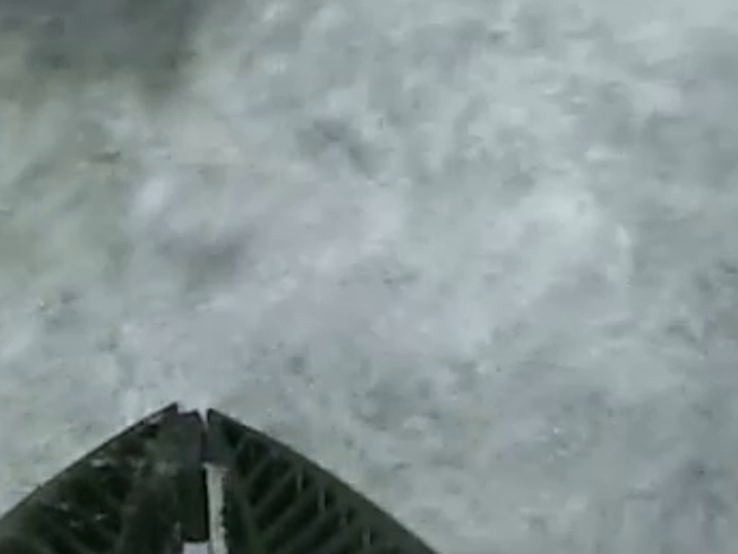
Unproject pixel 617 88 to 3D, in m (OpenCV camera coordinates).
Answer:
(0.036, -0.028, 0.149)

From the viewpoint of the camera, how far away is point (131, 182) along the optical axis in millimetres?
137

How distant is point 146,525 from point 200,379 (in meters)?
0.033

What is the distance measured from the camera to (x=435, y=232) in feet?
0.478

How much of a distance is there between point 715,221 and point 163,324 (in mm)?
84

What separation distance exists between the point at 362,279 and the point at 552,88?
39 mm

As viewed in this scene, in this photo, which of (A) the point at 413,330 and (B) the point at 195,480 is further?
(A) the point at 413,330

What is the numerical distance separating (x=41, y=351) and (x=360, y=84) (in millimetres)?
60

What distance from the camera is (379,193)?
0.144 m

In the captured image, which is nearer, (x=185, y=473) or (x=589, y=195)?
(x=185, y=473)

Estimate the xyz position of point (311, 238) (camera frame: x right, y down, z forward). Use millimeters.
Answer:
(-8, -6, 142)

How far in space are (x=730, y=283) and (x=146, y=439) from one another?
0.297 ft

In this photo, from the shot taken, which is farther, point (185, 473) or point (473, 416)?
point (473, 416)

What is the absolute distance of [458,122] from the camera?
145mm

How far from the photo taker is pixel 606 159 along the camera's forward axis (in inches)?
5.89

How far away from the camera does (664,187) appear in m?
0.151

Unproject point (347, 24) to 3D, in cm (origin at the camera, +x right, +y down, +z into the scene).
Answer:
(-0.3, -3.6, 14.2)

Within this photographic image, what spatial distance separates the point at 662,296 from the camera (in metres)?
0.152

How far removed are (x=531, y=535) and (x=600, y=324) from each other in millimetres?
34

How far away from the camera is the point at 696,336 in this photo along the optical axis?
153 mm

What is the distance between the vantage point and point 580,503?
15.1 centimetres
